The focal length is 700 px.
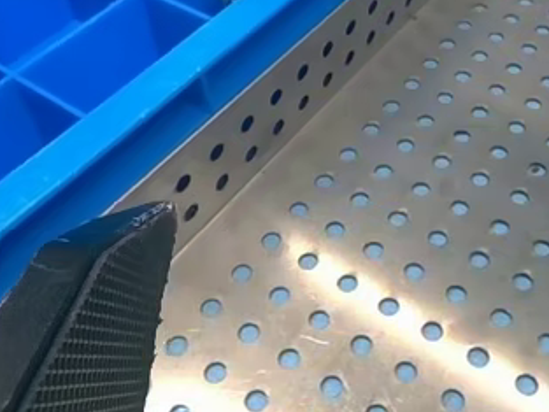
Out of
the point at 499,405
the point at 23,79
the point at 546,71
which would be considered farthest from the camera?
the point at 546,71

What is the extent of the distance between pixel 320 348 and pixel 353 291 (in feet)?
0.07

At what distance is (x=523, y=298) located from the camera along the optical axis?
22.1 cm

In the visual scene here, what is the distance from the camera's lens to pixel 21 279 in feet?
0.25

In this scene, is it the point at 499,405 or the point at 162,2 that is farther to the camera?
the point at 162,2

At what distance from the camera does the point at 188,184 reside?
0.23m

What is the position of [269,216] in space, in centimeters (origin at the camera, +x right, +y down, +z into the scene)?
(-0.2, 0.3, 24.7)

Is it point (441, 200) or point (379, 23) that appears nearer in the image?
point (441, 200)

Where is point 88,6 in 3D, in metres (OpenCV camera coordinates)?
(-0.080, -0.087, 0.299)

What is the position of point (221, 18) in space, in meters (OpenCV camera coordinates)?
(-0.017, -0.062, 0.224)

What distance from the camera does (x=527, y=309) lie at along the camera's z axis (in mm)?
218

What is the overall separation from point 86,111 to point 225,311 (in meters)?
0.10

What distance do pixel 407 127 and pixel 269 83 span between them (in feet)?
0.21

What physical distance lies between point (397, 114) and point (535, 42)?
0.259 feet

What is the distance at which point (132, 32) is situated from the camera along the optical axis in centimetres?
27.2

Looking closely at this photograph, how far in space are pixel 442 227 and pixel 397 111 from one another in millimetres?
58

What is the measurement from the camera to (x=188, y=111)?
218mm

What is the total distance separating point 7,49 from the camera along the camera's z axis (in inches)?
11.53

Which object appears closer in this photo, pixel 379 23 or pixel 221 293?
pixel 221 293

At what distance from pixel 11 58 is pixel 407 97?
168 mm

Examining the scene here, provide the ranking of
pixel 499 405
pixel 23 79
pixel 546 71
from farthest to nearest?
pixel 546 71 → pixel 23 79 → pixel 499 405

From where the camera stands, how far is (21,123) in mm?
249

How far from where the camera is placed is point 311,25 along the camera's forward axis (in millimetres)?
248
